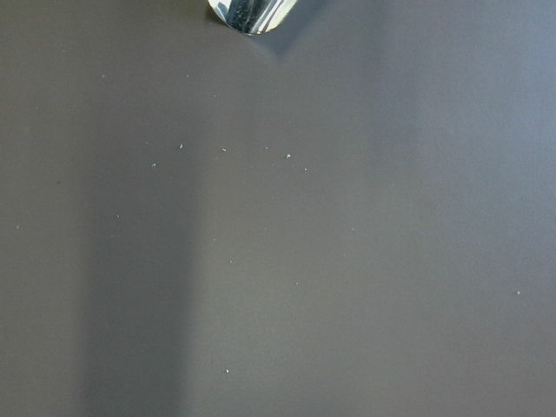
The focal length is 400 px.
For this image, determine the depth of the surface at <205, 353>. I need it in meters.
0.341

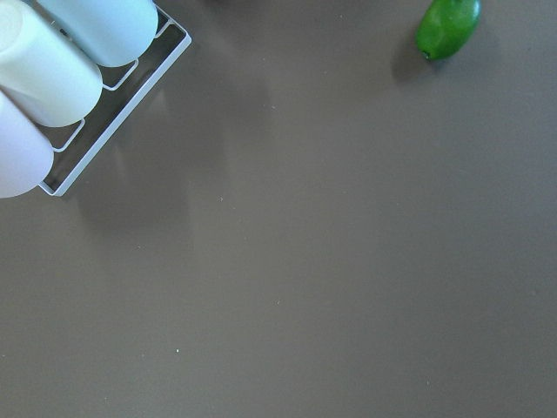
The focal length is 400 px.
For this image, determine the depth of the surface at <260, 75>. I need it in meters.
0.431

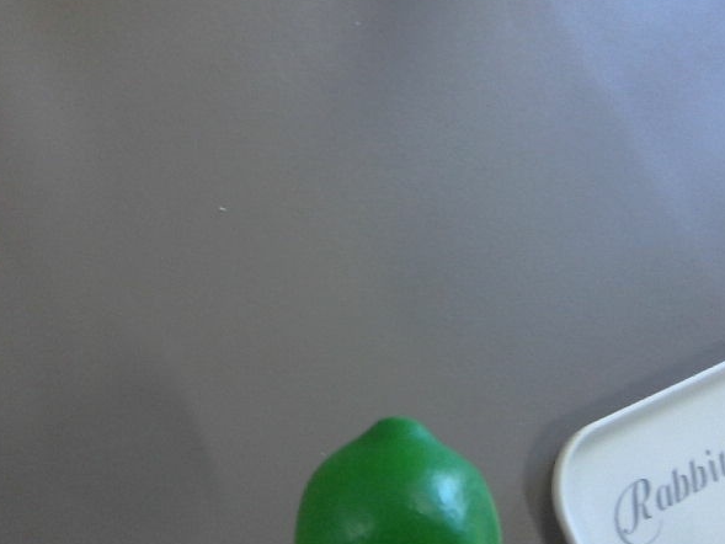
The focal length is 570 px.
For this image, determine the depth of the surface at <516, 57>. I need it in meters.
0.356

